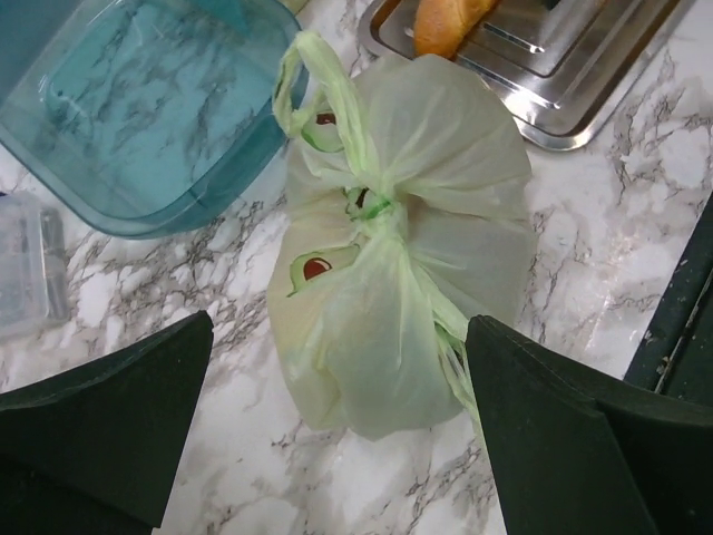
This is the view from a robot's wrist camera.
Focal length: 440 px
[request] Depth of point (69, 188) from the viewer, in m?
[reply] 0.370 metres
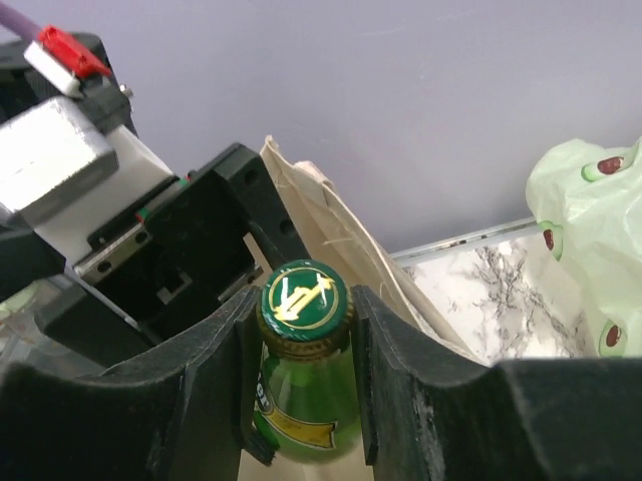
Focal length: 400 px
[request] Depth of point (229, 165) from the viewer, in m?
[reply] 0.184 metres
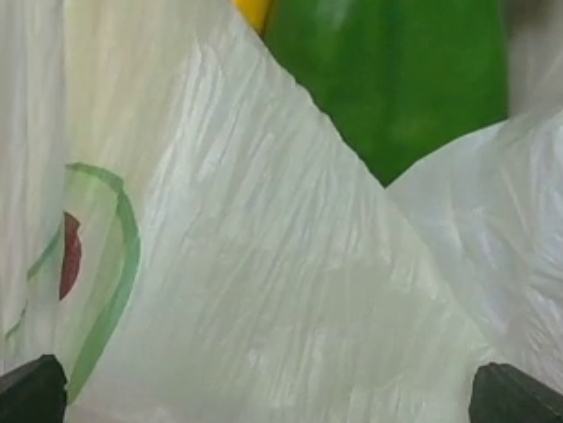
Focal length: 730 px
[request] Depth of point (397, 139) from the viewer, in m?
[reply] 0.189 metres
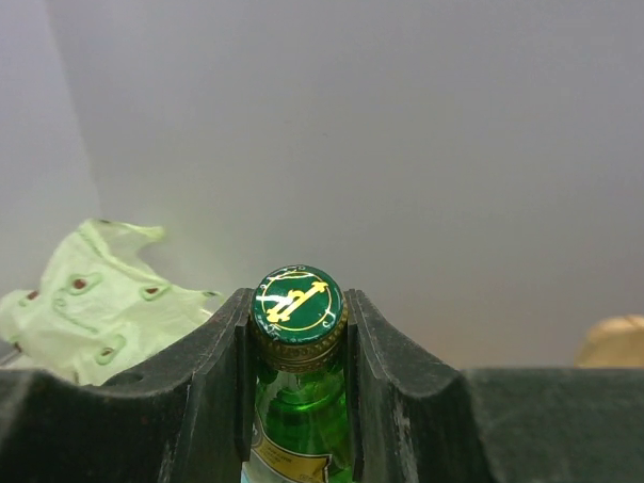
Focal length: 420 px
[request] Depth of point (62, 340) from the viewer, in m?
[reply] 0.670 metres
